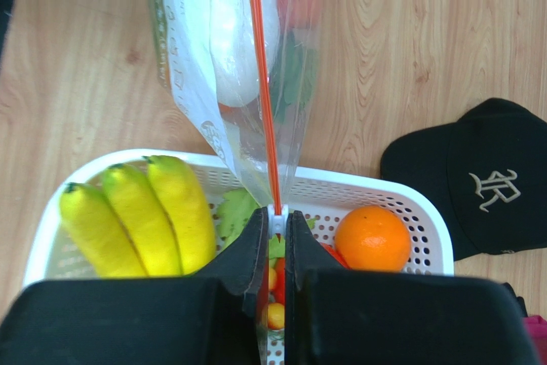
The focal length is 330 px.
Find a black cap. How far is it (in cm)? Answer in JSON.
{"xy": [492, 165], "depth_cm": 34.5}
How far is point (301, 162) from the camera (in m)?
0.375
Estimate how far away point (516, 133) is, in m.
0.346
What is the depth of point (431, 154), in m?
0.387
